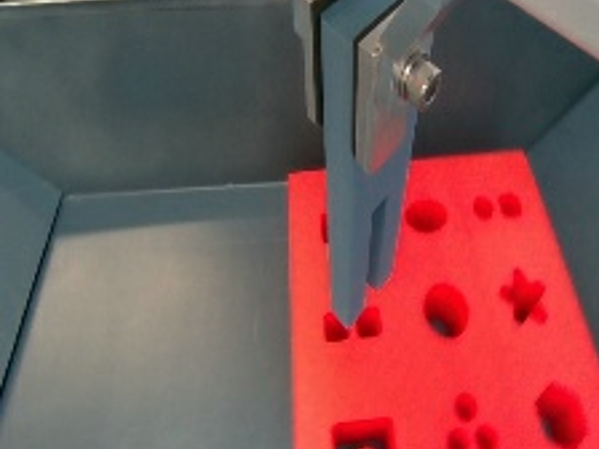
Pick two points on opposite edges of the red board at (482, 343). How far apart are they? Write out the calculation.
Physical size ≈ 22.9 cm
Opposite edges: (293, 363), (588, 332)
Size in pixels = sqrt((588 - 293)^2 + (363 - 332)^2) = 297 px
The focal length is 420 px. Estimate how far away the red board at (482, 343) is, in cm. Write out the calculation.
Depth = focal length * physical size / size in pixels = 420 * 22.9 / 297 = 32.4 cm
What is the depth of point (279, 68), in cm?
38.7
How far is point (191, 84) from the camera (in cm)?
38.7
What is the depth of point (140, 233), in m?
0.416
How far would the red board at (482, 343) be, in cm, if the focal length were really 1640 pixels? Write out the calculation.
Depth = focal length * physical size / size in pixels = 1640 * 22.9 / 297 = 126.5 cm
